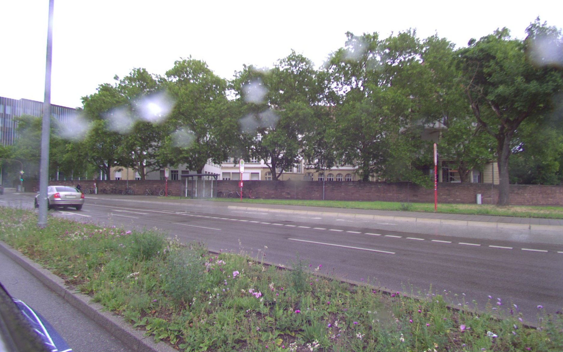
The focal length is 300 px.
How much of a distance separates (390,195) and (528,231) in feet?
78.8

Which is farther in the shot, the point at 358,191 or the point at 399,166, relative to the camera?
the point at 358,191

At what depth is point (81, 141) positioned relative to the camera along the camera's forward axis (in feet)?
135

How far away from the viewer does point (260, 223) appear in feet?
42.9

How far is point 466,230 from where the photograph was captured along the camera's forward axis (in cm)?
1248

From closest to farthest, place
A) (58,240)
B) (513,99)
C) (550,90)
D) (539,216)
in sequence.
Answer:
(58,240) < (539,216) < (550,90) < (513,99)

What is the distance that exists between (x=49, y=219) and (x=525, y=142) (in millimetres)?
38881

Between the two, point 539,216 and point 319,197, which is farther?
point 319,197

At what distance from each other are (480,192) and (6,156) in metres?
76.1

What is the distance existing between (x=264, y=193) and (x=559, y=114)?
91.8 feet

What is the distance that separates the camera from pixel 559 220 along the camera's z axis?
12.3 meters

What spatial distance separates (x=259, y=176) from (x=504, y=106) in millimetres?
56324

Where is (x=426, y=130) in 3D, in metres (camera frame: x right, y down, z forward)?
(21.42, -6.44, 44.35)

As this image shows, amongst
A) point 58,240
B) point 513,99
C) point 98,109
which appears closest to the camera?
point 58,240

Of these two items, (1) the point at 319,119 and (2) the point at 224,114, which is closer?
(2) the point at 224,114

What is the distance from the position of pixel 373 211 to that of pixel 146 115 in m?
33.8

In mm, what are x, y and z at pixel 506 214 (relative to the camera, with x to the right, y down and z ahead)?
(10511, 1761, 14136)

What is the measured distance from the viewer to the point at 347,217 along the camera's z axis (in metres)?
15.8

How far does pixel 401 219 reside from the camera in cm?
1411

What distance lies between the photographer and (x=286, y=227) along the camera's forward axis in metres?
11.8

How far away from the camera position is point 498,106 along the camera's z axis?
63.3ft

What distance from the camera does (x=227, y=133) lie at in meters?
37.1

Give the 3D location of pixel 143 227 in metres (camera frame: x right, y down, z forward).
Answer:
(-4.67, 1.70, 10.12)
